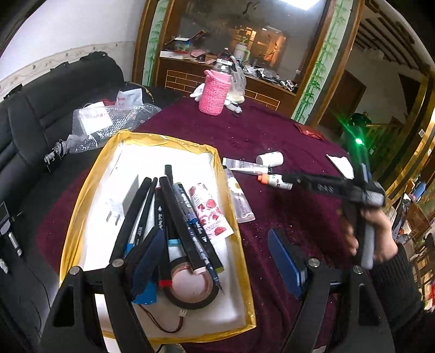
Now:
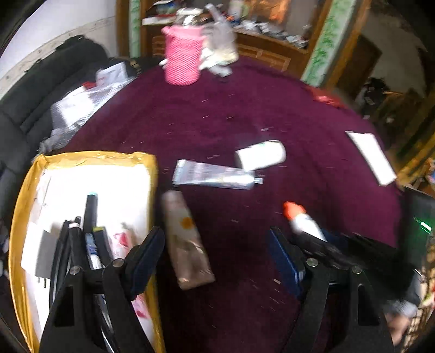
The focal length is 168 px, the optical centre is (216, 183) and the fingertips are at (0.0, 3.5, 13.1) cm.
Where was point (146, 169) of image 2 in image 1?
[212, 155]
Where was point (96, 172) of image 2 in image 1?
[171, 152]
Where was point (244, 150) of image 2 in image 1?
[262, 155]
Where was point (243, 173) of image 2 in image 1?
[263, 166]
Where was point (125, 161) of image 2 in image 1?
[196, 149]
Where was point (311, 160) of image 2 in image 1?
[300, 168]
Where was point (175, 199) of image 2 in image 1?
[229, 172]
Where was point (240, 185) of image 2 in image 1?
[262, 172]
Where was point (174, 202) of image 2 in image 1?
[228, 174]
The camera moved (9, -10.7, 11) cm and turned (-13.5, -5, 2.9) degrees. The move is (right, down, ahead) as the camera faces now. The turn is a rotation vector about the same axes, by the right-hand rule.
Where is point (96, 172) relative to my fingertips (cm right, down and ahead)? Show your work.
Match in image 1: (171, 152)
Lens distortion: too large to triangulate
Depth by eye ≈ 17.1 cm
Right of the camera ≈ -15.0 cm
Down from the camera ≈ -1.3 cm
From the fingertips = (right, down, depth) − fingertips = (-15.0, -1.3, 17.1) − (0.0, 3.5, 13.1) = (-15.0, -4.8, 4.0) cm
Between the fingers? no
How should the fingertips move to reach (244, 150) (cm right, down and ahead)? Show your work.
Match in image 1: (262, 155)
Lens distortion: small
Corrected for the turn = (262, 155) rotated by (13.5, 5, -2.9) degrees = (280, 107)
Shift in y = 107 − 150 = -43 px
Pixels from centre = 107 − 183 = -76 px
Depth = (focal length × move down − pixels from centre × move ahead) / shift = (168 × (-10.7) − (-76) × 11) / (-43) = (-1797.6 − (-836)) / (-43) = -961.6 / (-43) = 22.4 cm
Right of the camera = (x − centre x) × depth / focal length = (244 − 216) × 22.4 / 168 = 3.7 cm
Down from the camera = (y − centre y) × depth / focal length = (150 − 183) × 22.4 / 168 = -4.4 cm
From the fingertips = (right, down, depth) − fingertips = (3.7, -4.4, 22.4) − (0.0, 3.5, 13.1) = (3.7, -7.9, 9.3) cm
Between the fingers? no
